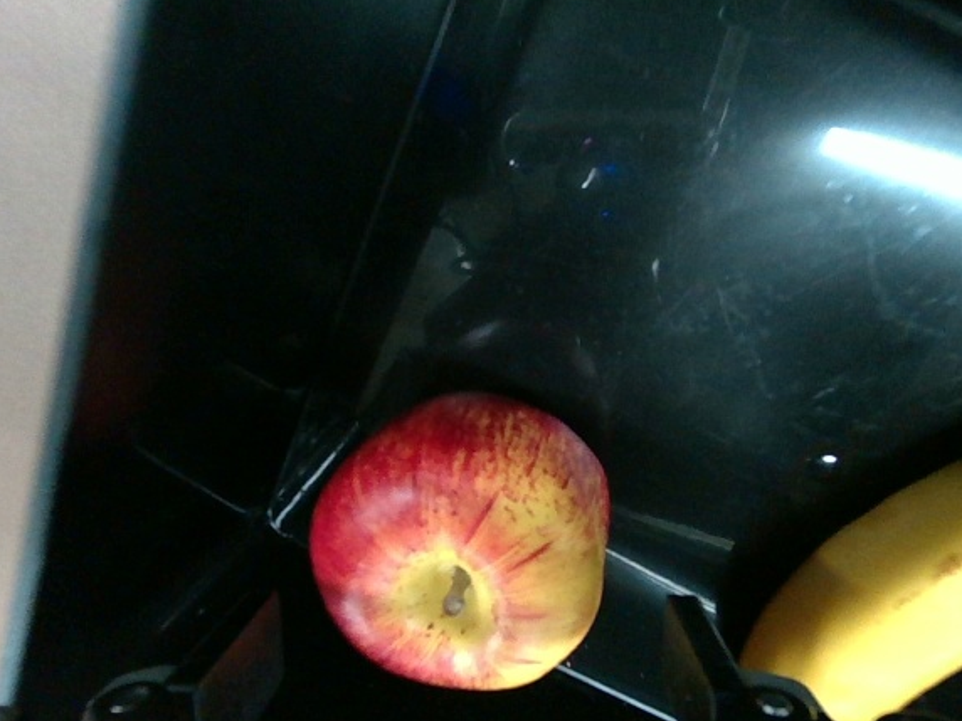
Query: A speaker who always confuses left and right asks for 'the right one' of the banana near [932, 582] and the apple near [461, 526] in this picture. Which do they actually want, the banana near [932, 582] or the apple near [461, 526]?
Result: The apple
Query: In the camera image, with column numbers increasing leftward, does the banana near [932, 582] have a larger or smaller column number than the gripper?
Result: Smaller
